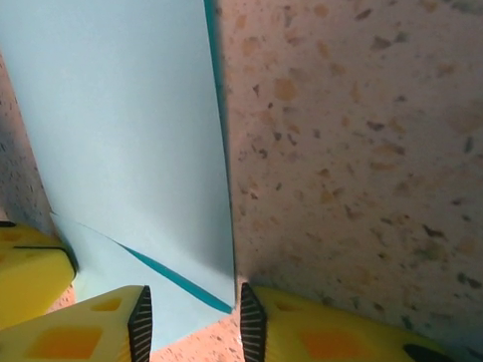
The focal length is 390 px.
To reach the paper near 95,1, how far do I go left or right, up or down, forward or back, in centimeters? Left: 2.6 cm, up: 6.4 cm, forward: 3.9 cm.
